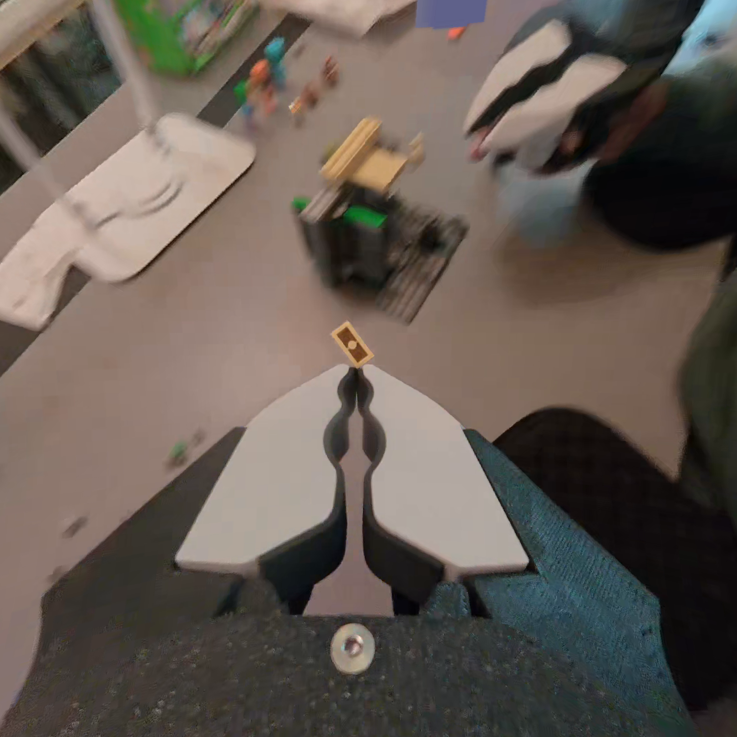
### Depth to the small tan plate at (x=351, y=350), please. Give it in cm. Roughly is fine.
14

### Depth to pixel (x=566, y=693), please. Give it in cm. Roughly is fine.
4

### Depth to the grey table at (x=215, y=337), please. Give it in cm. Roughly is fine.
35

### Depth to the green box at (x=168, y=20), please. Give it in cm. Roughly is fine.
48

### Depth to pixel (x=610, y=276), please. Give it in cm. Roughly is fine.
35

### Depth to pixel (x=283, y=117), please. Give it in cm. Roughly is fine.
48

